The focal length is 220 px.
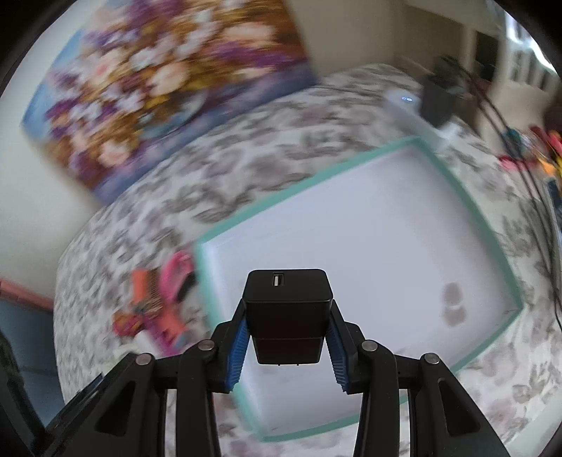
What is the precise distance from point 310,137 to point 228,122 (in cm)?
18.6

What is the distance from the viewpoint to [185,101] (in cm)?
30.2

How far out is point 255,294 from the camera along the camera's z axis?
0.328 ft

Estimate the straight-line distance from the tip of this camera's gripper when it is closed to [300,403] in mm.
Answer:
126

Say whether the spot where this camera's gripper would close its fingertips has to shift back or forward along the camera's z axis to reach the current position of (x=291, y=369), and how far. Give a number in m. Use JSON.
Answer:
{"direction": "forward", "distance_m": 0.057}

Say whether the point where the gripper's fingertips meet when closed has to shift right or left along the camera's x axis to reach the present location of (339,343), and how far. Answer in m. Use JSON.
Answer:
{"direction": "right", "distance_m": 0.021}

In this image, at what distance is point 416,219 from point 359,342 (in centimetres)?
17.8

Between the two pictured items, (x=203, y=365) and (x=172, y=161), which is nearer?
(x=203, y=365)

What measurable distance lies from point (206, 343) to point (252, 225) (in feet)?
0.62

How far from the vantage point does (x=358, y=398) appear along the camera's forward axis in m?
0.16

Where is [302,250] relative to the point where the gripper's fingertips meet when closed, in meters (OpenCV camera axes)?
(0.018, -0.033, 0.096)

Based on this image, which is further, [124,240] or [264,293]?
[124,240]

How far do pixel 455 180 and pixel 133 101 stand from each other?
51.8cm

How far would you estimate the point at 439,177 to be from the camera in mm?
195

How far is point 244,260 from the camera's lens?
24.1 centimetres

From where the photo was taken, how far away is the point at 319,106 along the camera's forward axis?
0.988 feet

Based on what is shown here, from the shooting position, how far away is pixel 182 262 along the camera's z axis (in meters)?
0.26

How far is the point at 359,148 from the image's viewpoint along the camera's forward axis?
0.25 metres

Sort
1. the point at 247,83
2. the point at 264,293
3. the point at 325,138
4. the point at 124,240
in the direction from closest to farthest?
the point at 264,293
the point at 325,138
the point at 247,83
the point at 124,240

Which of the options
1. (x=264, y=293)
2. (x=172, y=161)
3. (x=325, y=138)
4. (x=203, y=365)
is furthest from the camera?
(x=172, y=161)

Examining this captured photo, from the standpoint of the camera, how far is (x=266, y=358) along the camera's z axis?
0.11 m

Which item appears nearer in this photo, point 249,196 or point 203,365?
point 203,365

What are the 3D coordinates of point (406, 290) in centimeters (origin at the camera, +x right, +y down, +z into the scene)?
(11.6, 4.1, 17.9)

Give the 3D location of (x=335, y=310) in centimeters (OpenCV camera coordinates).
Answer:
(2.5, 3.1, 10.0)

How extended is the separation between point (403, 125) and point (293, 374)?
347 mm

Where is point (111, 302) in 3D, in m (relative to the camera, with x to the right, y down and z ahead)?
(-0.331, 0.104, 0.305)

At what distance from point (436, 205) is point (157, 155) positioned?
50.1cm
